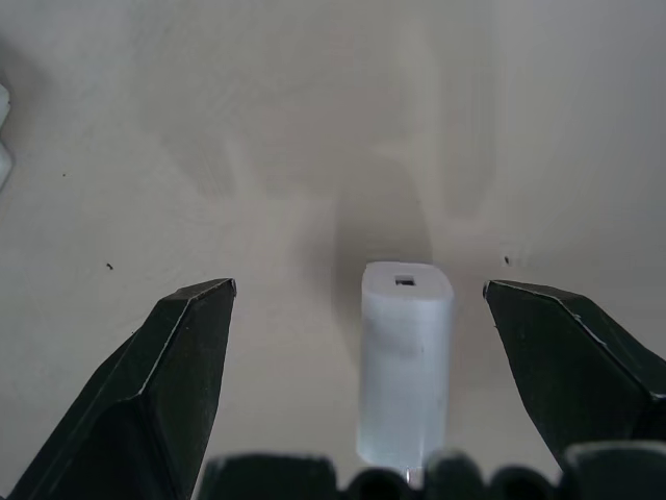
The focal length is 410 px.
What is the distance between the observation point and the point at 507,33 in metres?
0.112

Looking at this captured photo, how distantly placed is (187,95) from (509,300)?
10.9 cm

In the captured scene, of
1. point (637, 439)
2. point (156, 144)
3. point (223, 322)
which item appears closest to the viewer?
point (637, 439)

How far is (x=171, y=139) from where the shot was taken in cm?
13.1

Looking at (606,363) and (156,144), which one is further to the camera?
(156,144)

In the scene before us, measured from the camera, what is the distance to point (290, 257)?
13.4 centimetres

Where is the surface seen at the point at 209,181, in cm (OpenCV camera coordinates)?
(-3.8, -2.2, 13.2)

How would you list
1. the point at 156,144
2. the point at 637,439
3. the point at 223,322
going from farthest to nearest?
the point at 156,144 > the point at 223,322 > the point at 637,439

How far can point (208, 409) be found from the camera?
8.2 cm

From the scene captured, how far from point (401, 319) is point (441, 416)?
0.031 metres

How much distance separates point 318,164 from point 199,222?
44 mm

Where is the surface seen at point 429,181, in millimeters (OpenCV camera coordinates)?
(31, -20, 124)

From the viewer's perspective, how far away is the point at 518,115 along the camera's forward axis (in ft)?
0.385

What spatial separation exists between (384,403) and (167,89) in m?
0.112

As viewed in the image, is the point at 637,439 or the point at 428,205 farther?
the point at 428,205

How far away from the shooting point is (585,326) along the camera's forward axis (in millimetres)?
71

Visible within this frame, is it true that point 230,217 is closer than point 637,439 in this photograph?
No

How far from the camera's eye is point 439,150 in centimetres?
12.1

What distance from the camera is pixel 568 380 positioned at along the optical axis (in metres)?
0.073

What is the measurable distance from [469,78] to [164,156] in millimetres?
97

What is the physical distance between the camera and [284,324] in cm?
13.9

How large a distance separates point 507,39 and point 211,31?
0.085m

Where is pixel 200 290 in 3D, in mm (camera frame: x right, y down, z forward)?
(-27, 9, 88)
